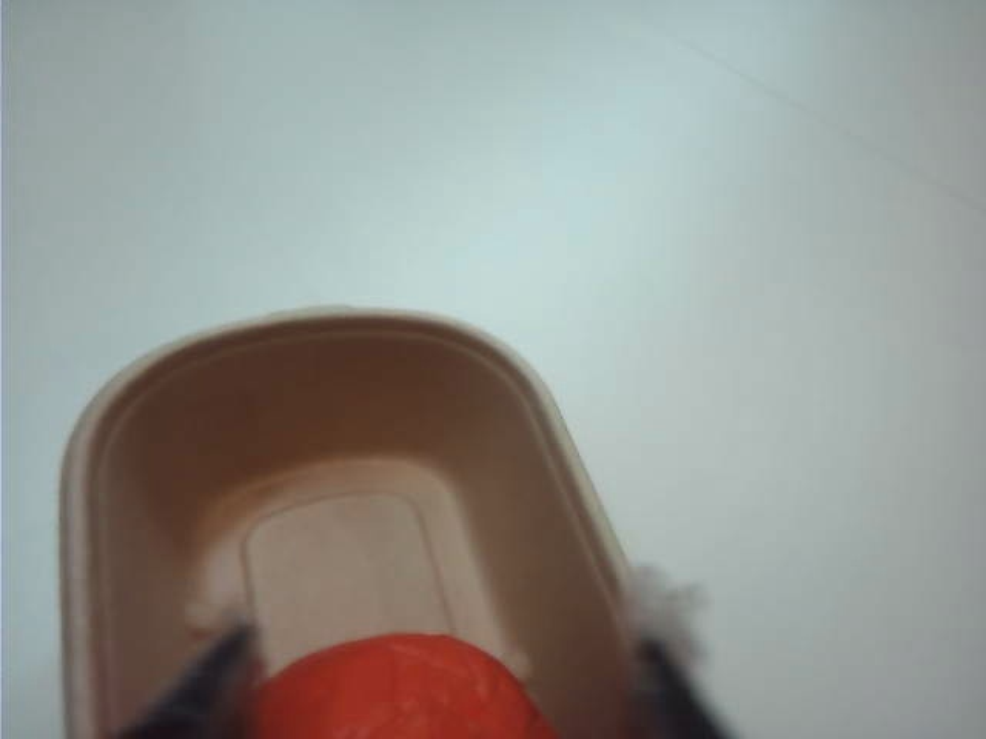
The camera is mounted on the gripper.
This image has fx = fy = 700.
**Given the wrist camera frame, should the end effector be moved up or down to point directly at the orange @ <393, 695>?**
Down

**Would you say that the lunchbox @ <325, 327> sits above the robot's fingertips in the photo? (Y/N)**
Y

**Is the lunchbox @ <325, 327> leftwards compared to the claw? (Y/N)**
Y

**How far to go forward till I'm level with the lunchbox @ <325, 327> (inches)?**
4.2 inches

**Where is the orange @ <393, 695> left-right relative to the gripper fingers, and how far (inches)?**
0.4 inches left

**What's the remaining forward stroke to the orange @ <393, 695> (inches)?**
0.3 inches

